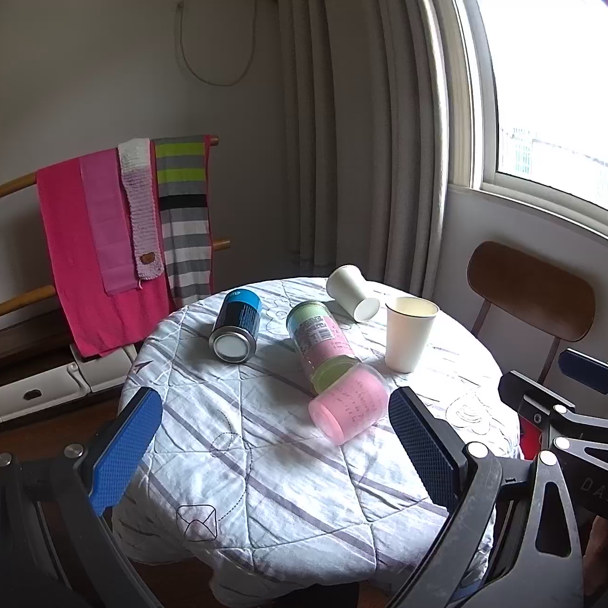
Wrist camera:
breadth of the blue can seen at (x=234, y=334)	6.0 cm
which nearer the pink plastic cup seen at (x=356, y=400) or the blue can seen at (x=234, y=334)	The pink plastic cup
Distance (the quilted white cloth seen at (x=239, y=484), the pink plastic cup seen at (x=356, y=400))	13.6 cm
